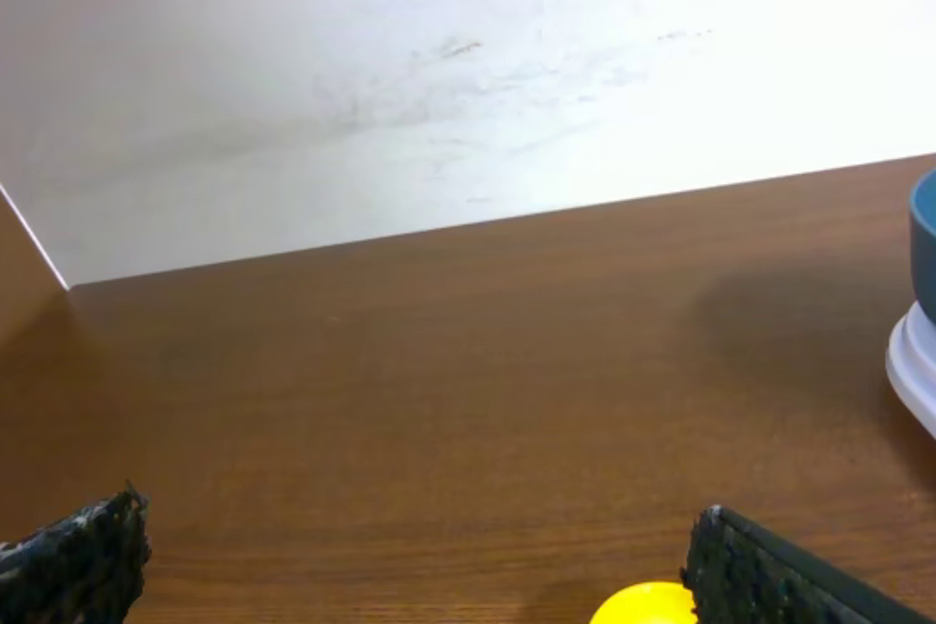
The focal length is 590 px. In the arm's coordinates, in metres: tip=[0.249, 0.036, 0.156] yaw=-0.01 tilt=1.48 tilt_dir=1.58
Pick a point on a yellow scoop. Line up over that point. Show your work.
Yellow scoop: pixel (645, 621)
Spot straight below the gripper: below the picture
Gap right in the picture ≈ 0.051 m
Gap up in the picture ≈ 0.063 m
Picture right, in the arm's axes = (cos(yaw), sin(yaw)) = (cos(-0.01), sin(-0.01)) = (1.000, -0.010)
Picture up, in the arm's axes = (-sin(yaw), cos(yaw)) = (0.010, 1.000)
Move = gap right * picture right + gap up * picture up = 0.051 * (1.000, -0.010) + 0.063 * (0.010, 1.000) = (0.052, 0.062) m
Goal = tip + move = (0.249, 0.036) + (0.052, 0.062) = (0.301, 0.098) m
Length of the move = sqrt(0.052^2 + 0.062^2) = 0.081 m
Already lined up (within 0.02 m)? 0.081 >= 0.02, so no
